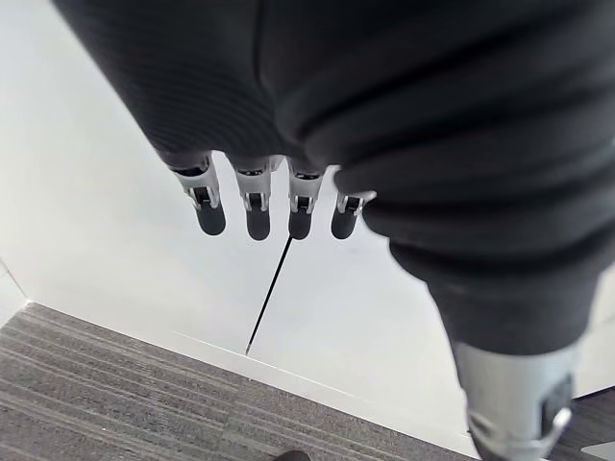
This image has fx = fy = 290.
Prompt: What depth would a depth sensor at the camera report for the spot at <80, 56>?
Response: approximately 22.2 cm

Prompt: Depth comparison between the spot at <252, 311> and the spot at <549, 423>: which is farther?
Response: the spot at <252, 311>

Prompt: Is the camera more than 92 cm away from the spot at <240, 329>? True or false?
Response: false

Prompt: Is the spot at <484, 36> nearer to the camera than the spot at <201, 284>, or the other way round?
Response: the spot at <484, 36>

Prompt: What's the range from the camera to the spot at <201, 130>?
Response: approximately 8.0 cm

